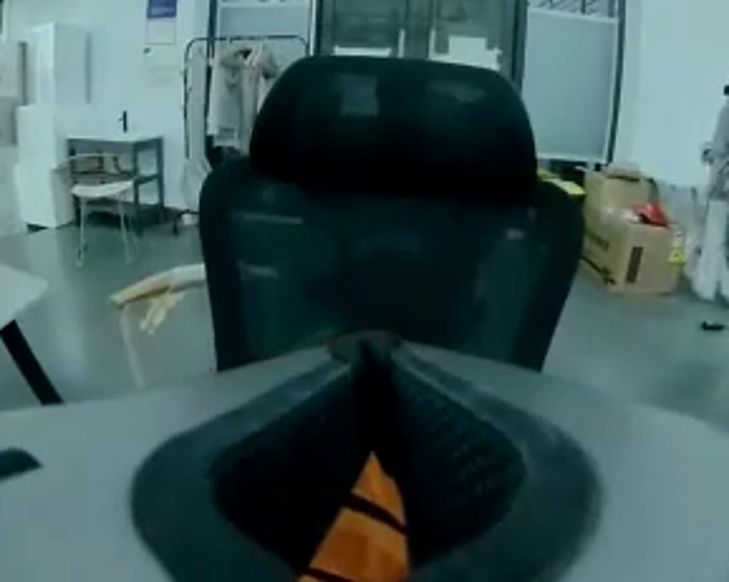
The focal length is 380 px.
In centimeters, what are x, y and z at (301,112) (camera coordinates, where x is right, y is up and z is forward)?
(-7.7, 20.5, 40.7)

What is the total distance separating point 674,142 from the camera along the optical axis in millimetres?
2294

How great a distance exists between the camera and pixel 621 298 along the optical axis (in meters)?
2.21

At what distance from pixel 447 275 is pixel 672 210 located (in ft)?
9.16

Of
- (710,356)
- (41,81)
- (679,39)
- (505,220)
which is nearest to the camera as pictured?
(505,220)

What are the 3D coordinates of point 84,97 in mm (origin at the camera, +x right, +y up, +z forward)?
(-2430, 1451, 2533)

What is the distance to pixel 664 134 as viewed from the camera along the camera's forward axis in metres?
2.28

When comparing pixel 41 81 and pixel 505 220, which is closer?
pixel 505 220

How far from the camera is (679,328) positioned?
1.85 meters

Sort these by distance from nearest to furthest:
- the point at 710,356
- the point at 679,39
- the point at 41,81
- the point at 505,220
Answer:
the point at 505,220
the point at 710,356
the point at 679,39
the point at 41,81

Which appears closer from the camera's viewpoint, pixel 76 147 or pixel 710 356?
pixel 710 356

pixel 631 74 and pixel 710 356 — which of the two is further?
pixel 631 74

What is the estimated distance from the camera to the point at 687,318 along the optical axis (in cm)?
192.5

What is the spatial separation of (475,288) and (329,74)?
327 mm

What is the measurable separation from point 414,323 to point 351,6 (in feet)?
9.45

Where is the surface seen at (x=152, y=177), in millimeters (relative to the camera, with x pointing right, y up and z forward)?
(-1683, 796, 2703)

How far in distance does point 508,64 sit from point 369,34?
113.8cm

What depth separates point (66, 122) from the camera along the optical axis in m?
2.43

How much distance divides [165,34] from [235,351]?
300.6 cm

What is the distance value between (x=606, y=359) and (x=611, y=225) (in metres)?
1.03

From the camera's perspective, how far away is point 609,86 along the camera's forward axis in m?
2.45

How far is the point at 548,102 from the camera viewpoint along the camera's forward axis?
2572 mm

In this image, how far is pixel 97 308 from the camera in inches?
73.84
